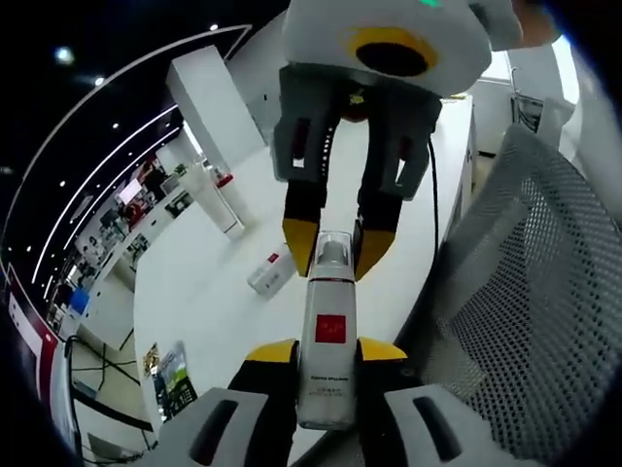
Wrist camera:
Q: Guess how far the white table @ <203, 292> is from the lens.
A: 344 millimeters.
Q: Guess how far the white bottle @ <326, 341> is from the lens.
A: 89 millimeters.
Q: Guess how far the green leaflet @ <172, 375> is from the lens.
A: 219 millimeters.
